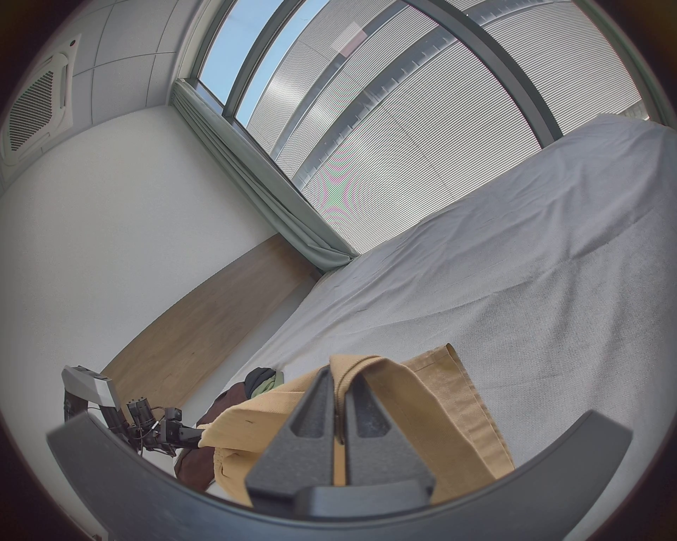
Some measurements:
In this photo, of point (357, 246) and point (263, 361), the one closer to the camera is point (263, 361).
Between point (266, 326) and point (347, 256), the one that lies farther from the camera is point (347, 256).
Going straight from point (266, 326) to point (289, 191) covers 33.8in.
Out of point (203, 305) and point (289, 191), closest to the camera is point (203, 305).
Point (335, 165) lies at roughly 40.3in from the camera.
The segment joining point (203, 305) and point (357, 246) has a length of 39.8in.
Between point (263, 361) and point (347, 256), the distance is 31.3in.
